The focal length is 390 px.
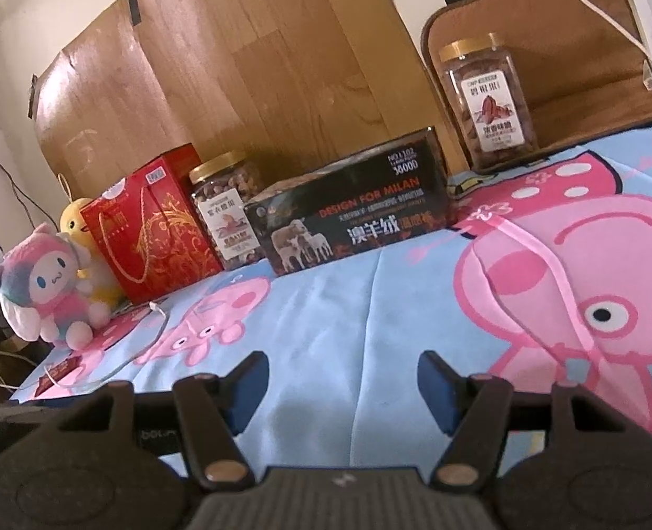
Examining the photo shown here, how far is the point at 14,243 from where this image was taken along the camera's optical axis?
0.69m

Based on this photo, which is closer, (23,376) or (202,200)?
(202,200)

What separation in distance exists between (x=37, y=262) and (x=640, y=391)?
680 millimetres

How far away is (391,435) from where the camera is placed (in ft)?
0.54

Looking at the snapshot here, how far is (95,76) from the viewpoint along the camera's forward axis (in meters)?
0.59

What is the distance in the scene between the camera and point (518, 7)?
427mm

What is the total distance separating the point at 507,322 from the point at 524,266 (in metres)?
0.06

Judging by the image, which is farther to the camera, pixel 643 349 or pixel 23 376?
pixel 23 376

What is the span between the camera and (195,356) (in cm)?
32.5

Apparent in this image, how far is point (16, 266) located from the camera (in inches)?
18.01

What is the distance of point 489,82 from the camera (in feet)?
1.33

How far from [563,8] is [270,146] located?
0.52m

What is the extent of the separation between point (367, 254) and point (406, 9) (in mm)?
393

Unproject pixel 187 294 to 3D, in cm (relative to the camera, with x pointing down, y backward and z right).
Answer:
(4.1, -52.5, -19.4)

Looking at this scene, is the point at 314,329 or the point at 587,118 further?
the point at 587,118

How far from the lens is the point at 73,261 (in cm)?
55.7

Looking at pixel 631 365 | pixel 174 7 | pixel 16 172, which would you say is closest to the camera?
pixel 631 365

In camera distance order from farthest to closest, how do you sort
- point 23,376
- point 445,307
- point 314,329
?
point 23,376 → point 314,329 → point 445,307

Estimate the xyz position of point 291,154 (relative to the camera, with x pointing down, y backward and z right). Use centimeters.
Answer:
(-17.6, -60.9, -5.6)

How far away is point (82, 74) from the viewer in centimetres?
59.2

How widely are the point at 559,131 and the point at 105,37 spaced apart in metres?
0.78

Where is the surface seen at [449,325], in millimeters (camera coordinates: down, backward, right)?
(35, -215, 70)

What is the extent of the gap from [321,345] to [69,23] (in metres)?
0.80
